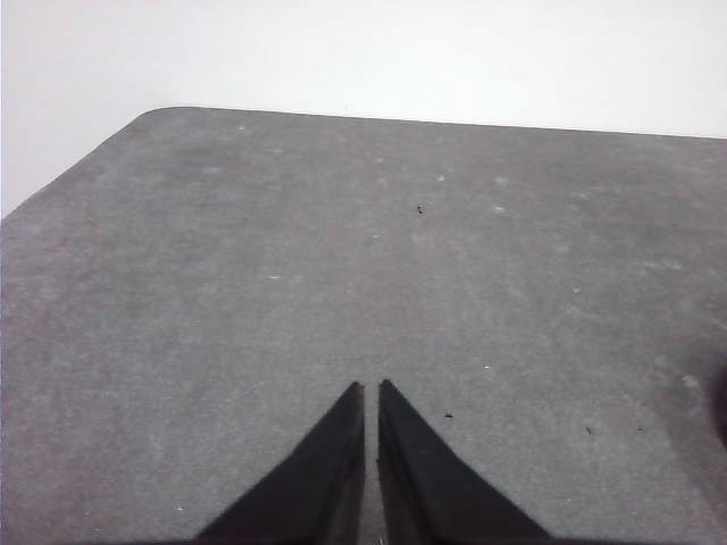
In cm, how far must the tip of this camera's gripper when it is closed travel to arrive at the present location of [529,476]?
15.7

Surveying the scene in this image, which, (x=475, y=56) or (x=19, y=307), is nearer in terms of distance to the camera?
(x=19, y=307)

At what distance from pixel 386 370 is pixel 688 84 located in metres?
0.656

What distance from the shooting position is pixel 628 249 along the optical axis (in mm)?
439

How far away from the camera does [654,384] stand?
30.3 cm

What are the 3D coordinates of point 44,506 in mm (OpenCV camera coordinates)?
(-139, 99, 219)

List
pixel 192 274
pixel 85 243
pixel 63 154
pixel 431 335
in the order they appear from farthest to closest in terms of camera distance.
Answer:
pixel 63 154
pixel 85 243
pixel 192 274
pixel 431 335

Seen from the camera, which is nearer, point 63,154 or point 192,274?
point 192,274

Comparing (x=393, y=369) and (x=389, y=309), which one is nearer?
(x=393, y=369)

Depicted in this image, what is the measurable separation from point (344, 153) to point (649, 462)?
1.470 feet

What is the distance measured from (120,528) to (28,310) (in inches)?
7.12

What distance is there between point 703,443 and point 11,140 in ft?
2.805

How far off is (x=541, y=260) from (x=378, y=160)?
245 millimetres

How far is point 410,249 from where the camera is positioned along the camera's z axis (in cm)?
42.2

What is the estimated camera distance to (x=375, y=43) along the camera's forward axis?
2.188 feet

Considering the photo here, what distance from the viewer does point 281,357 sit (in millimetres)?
305

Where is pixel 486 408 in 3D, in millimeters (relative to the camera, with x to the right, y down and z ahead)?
(62, 73, 279)

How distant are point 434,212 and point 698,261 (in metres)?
0.222

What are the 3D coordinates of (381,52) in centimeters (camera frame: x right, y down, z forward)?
(1.2, -28.7, 67.3)

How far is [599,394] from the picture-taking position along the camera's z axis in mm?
294

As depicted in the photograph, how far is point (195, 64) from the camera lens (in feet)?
2.221

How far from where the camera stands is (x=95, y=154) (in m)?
0.553

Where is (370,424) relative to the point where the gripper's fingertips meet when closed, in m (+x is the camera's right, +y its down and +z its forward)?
(-0.002, 0.048, 0.143)

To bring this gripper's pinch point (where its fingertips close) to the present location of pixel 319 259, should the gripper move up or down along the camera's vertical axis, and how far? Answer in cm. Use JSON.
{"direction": "up", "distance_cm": 4.0}

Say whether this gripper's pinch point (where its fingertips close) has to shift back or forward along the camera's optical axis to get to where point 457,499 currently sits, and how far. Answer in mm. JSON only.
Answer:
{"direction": "back", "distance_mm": 49}

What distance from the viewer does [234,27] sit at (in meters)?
0.656

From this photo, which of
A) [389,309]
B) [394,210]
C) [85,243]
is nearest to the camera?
[389,309]
